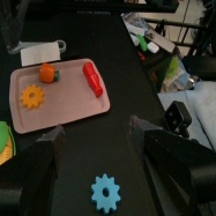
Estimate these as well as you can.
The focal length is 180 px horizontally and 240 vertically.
Give me the range from the camera to the yellow gear @ x=31, y=96. [centimetres] Roughly is fine. Write numbers in words.
forty-two centimetres
Give the depth of the blue gear @ x=106, y=192 relative to the camera. [centimetres] Roughly is fine. Write numbers in words.
thirty-four centimetres
Let me check the distance from the spot at pixel x=9, y=81 to the blue gear @ x=106, y=192. [centimetres] Roughly is fine. Write numbers in words.
thirty-one centimetres
What's the distance to the spot at pixel x=57, y=24 from the camera position, in centimetres? Roughly is fine. Write numbers in words.
fifty-nine centimetres
